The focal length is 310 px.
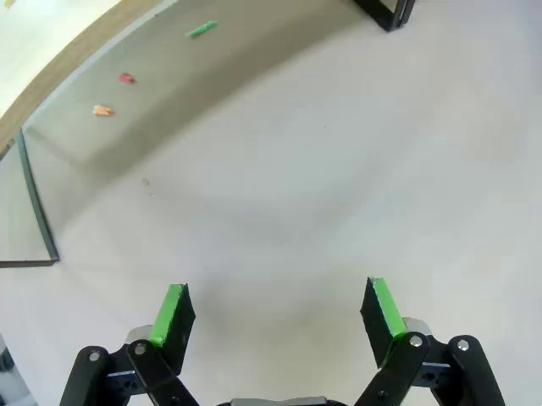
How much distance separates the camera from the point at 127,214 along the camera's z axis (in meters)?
0.26

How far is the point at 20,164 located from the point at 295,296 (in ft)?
1.14

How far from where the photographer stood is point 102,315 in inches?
9.94

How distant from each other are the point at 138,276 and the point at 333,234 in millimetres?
171

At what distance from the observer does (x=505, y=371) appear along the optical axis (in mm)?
204

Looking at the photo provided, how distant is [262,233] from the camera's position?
0.24 m

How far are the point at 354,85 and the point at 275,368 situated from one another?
248 millimetres

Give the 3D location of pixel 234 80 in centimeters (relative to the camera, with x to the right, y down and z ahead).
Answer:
(-3.3, -11.2, 25.5)

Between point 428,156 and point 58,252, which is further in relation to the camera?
point 58,252

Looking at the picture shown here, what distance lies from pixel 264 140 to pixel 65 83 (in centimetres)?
25.4

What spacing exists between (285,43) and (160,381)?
27.0 centimetres

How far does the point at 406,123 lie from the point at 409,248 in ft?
0.34

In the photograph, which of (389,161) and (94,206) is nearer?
(389,161)

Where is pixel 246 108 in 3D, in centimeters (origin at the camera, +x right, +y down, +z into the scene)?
(-2.1, -8.4, 25.1)

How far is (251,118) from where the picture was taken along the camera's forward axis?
25.0 centimetres

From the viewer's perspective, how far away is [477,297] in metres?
0.22

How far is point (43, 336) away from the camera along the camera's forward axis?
260 mm

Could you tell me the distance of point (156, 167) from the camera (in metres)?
0.26

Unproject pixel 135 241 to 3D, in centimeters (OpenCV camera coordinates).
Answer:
(-12.1, 3.0, 25.3)

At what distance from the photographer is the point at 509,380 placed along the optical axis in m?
0.20

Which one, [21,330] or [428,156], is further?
[21,330]
